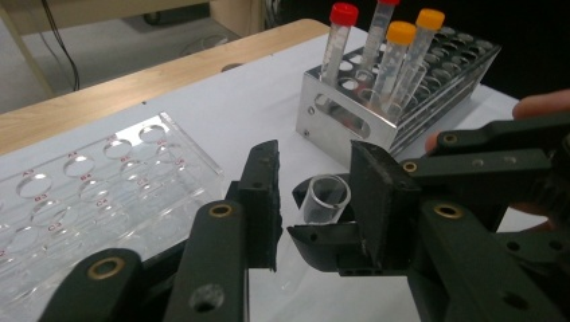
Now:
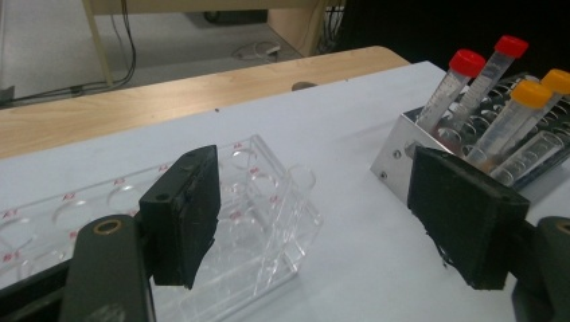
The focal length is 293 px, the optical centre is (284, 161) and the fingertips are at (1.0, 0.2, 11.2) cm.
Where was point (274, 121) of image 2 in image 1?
[202, 103]
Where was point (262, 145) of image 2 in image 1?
[170, 120]
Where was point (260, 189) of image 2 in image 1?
[168, 157]
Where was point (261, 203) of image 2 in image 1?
[170, 167]
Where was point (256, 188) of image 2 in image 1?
[164, 156]
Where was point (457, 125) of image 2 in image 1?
[356, 73]
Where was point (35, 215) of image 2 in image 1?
out of view
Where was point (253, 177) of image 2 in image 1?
[162, 148]
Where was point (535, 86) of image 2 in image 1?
[402, 25]
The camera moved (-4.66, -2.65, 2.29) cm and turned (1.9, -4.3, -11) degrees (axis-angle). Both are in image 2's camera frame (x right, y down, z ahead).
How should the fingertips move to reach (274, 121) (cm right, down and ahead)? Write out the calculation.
In image 1: (202, 103)
Lens distortion: small
Without the rotation = (202, 103) rotated by (-1.9, 4.3, 11) degrees = (237, 102)
Parallax in x = 237 − 274 = -37 px
Pixels from centre = 237 − 284 = -47 px
Depth = (focal length × move right − pixels from centre × move ahead) / parallax = (293 × (-4.66) − (-47) × 2.29) / (-37) = (-1365.38 − (-107.63)) / (-37) = -1257.75 / (-37) = 34.0 cm
Right of the camera = (x − centre x) × depth / focal length = (274 − 284) × 34.0 / 293 = -1.2 cm
Down from the camera = (y − centre y) × depth / focal length = (121 − 161) × 34.0 / 293 = -4.6 cm
Offset = (right, down, depth) − fingertips = (-1.2, -4.6, 34.0) − (1.0, 0.2, 11.2) = (-2.2, -4.8, 22.8) cm
Between the fingers? no
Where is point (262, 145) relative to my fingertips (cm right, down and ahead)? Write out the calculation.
In image 1: (170, 120)
Lens distortion: small
Without the rotation = (170, 120) rotated by (-1.9, 4.3, 11) degrees = (204, 112)
Parallax in x = 204 − 262 = -58 px
Pixels from centre = 204 − 284 = -80 px
Depth = (focal length × move right − pixels from centre × move ahead) / parallax = (293 × (-4.66) − (-80) × 2.29) / (-58) = (-1365.38 − (-183.2)) / (-58) = -1182.18 / (-58) = 20.4 cm
Right of the camera = (x − centre x) × depth / focal length = (262 − 284) × 20.4 / 293 = -1.5 cm
Down from the camera = (y − centre y) × depth / focal length = (145 − 161) × 20.4 / 293 = -1.1 cm
Offset = (right, down, depth) − fingertips = (-1.5, -1.1, 20.4) − (1.0, 0.2, 11.2) = (-2.5, -1.3, 9.2) cm
Between the fingers? no
